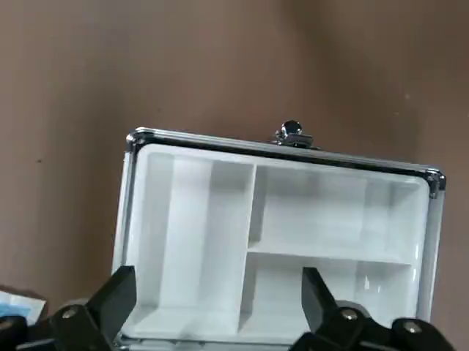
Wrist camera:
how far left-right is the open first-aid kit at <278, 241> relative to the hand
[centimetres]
About 4.4 centimeters right, I think.
